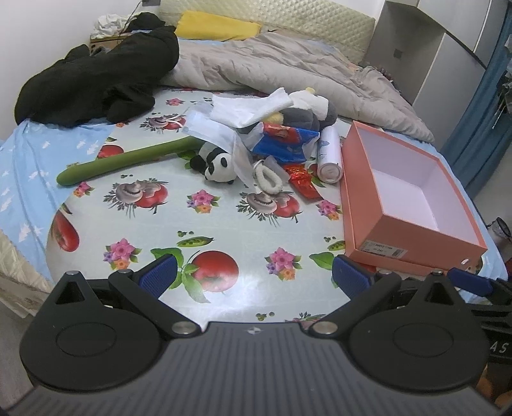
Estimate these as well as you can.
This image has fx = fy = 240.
Between the small panda plush and the yellow pillow, the greater distance from the camera belongs to the yellow pillow.
The small panda plush has a width of 6.1 centimetres.
The Euclidean distance from the small panda plush near (212, 161) to the yellow pillow near (194, 25) measures 158.2 centimetres.
